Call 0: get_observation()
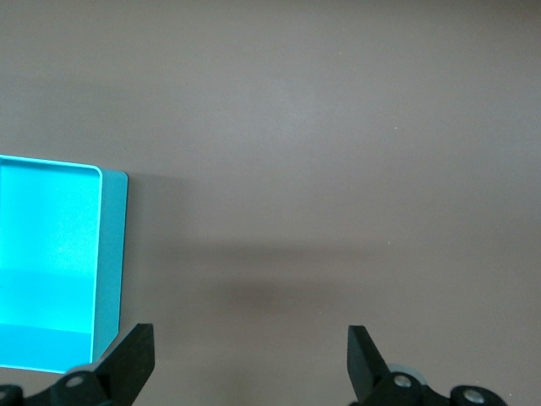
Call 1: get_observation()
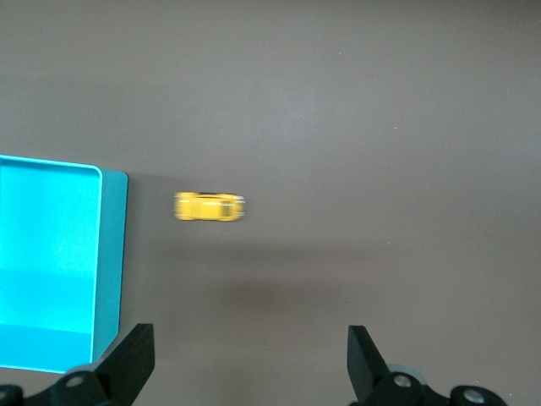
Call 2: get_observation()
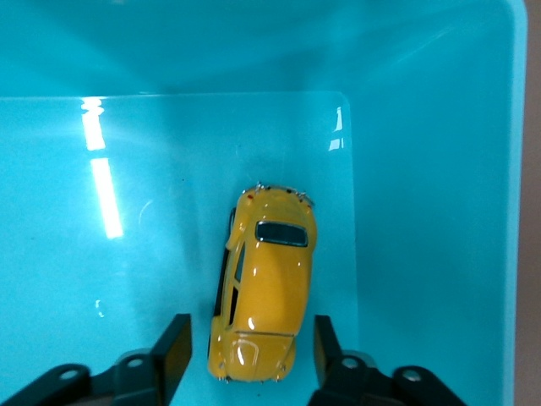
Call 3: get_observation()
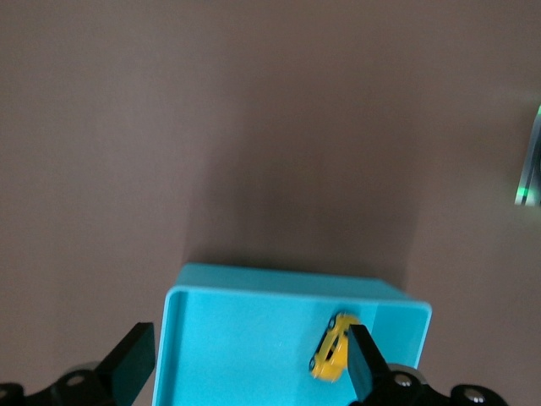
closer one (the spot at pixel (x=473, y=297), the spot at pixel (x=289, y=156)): the spot at pixel (x=289, y=156)
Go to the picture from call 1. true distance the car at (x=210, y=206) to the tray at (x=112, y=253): 6.5 inches
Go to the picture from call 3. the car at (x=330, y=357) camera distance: 17.2 inches
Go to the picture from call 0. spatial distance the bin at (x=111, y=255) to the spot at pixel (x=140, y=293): 4.0 inches
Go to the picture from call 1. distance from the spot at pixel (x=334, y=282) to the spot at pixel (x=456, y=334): 9.2 inches
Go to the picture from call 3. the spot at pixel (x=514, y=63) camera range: 17.3 inches
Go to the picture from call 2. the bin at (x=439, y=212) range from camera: 5.3 inches
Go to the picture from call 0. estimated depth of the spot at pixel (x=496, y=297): 21.8 inches
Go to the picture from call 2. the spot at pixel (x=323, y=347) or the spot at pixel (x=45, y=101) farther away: the spot at pixel (x=45, y=101)
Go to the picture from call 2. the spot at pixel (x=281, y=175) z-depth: 7.2 inches
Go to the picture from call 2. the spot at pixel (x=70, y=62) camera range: 5.0 inches
